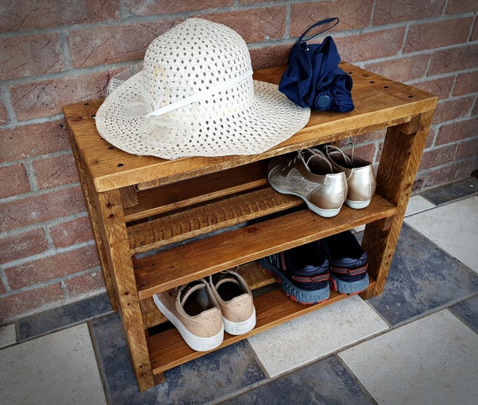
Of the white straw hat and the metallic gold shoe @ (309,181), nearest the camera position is the white straw hat.
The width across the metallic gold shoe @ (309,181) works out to 0.3 ft.
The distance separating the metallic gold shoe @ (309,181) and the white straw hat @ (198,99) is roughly 1.0 ft.
